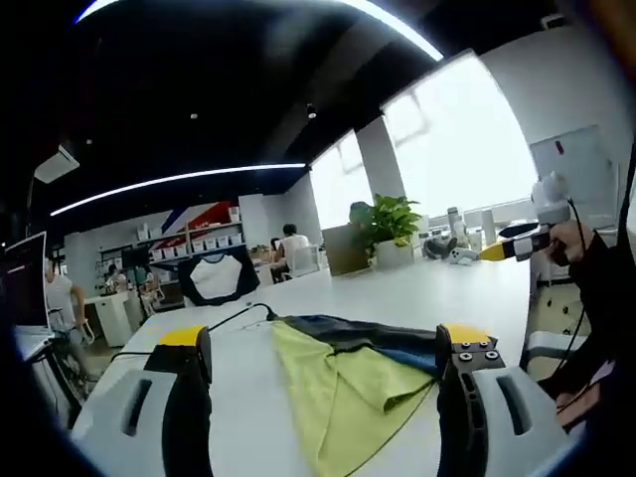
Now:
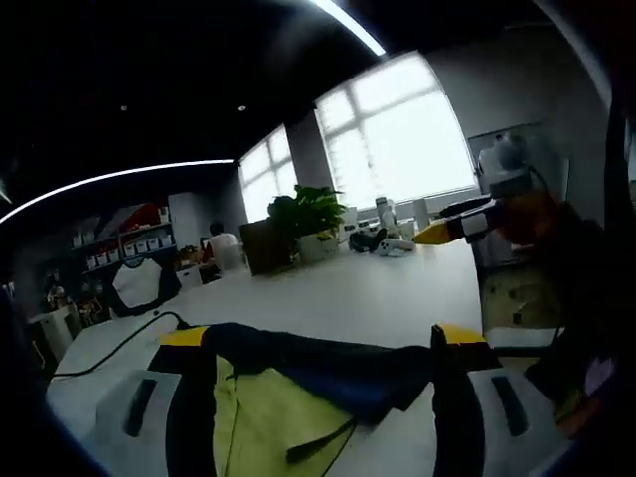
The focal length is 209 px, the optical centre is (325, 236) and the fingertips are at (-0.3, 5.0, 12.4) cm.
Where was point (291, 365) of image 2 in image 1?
[379, 344]
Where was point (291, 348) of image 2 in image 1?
[379, 333]
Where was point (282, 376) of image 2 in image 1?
[374, 352]
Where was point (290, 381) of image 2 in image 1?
[382, 356]
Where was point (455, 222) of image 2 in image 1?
[509, 243]
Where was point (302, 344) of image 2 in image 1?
[388, 330]
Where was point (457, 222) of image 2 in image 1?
[510, 244]
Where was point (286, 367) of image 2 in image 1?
[376, 346]
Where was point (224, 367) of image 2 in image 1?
[324, 347]
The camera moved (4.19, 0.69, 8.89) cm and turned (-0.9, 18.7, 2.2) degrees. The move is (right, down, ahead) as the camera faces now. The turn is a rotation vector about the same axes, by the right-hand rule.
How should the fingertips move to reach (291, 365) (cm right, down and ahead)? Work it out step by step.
In image 1: (379, 344)
Lens distortion: too large to triangulate
Depth ≈ 23.3 cm
Right of the camera ≈ -4.4 cm
Down from the camera ≈ 16.9 cm
From the fingertips = (right, down, depth) - fingertips = (-4.4, 16.9, 23.3) - (-0.3, 5.0, 12.4) = (-4.1, 11.9, 10.9) cm
Between the fingers? no
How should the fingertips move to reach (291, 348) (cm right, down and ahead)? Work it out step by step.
In image 1: (379, 333)
Lens distortion: too large to triangulate
Depth ≈ 27.3 cm
Right of the camera ≈ -4.9 cm
Down from the camera ≈ 16.5 cm
From the fingertips = (right, down, depth) - fingertips = (-4.9, 16.5, 27.3) - (-0.3, 5.0, 12.4) = (-4.6, 11.5, 14.9) cm
Between the fingers? no
